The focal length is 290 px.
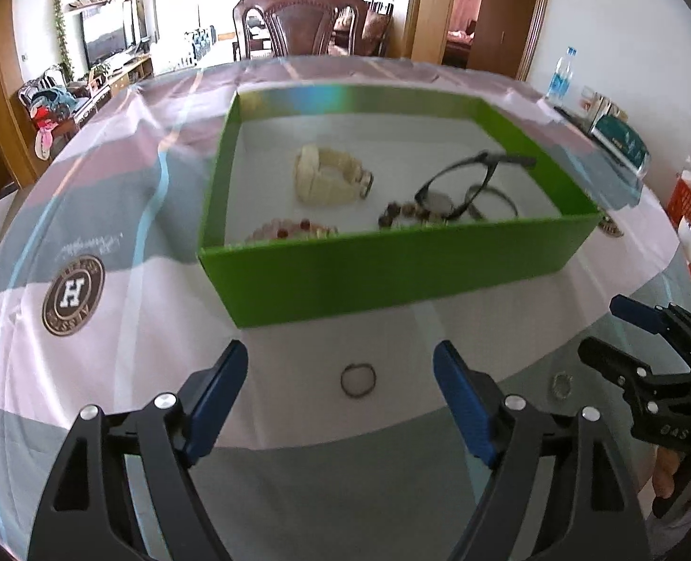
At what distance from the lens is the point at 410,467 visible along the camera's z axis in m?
0.130

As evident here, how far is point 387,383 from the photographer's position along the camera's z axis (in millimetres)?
159

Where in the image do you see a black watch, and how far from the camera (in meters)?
(461, 188), 0.264 meters

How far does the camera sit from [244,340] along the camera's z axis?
16.5 centimetres

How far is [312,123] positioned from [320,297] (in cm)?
20.0

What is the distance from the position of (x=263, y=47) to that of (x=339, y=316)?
140.48 inches

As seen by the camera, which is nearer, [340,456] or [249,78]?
[340,456]

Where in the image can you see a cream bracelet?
[330, 182]

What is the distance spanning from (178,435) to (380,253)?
0.110m

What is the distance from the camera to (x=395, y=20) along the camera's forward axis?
1.606m

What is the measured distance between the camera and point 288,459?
12.9cm

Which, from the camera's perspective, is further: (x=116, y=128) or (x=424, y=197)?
(x=116, y=128)

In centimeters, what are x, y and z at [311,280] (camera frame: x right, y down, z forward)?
(-1.6, 0.0, 14.0)

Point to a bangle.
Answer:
[492, 200]

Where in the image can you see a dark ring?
(358, 380)

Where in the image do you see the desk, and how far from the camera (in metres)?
[291, 462], 0.129 metres

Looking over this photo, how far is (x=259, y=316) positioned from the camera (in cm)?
15.9

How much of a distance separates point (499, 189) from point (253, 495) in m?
0.337

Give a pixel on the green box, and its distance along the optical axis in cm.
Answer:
[400,269], 14.9 cm

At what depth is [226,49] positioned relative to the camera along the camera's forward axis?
3.285 m

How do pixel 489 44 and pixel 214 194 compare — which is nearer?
pixel 214 194

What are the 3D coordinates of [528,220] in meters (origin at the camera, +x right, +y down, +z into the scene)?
(0.104, -0.033, 0.139)

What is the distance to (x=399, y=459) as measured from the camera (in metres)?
0.133
